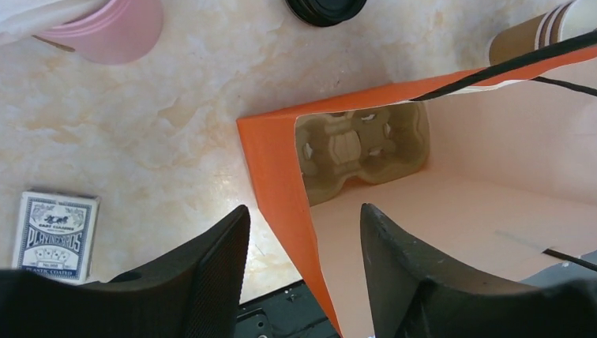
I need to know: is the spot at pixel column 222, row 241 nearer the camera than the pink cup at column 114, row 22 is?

Yes.

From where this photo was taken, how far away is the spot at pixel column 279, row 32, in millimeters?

I'd estimate 391 mm.

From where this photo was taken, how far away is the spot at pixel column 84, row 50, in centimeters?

About 27.3 cm from the camera.

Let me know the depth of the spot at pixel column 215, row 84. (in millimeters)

It's roughly 381 mm from the lens.

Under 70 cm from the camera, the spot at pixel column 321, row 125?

Yes.

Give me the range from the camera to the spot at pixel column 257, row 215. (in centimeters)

I'd say 41.6 cm.

